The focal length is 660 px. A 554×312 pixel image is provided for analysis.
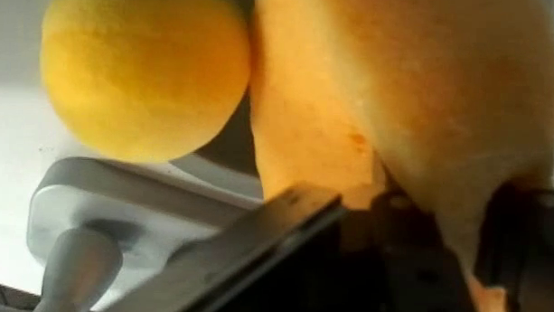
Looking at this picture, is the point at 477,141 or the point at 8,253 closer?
the point at 477,141

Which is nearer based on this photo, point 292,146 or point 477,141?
point 477,141

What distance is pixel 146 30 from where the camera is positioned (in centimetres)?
17.4

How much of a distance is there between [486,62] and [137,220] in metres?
0.174

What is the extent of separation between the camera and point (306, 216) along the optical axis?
123mm

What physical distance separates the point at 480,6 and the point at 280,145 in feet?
0.218

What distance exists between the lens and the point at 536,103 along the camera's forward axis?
0.426 feet

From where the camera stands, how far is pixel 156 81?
0.582 ft

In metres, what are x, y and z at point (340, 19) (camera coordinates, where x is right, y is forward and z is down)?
(0.013, 0.137, -0.029)

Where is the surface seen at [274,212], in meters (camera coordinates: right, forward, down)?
(0.000, 0.126, 0.011)

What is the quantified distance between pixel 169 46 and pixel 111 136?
32 millimetres

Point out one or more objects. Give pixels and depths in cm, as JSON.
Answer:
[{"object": "foam", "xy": [448, 206], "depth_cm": 13.1}]

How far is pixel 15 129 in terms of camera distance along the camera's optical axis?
0.274 metres

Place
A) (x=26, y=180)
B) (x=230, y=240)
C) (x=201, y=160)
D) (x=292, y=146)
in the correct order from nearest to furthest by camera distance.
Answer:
1. (x=230, y=240)
2. (x=292, y=146)
3. (x=201, y=160)
4. (x=26, y=180)

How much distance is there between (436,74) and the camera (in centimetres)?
12.8

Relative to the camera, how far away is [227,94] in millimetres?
187

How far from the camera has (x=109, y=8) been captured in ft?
0.573

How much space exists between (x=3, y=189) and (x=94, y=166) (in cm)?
4.9
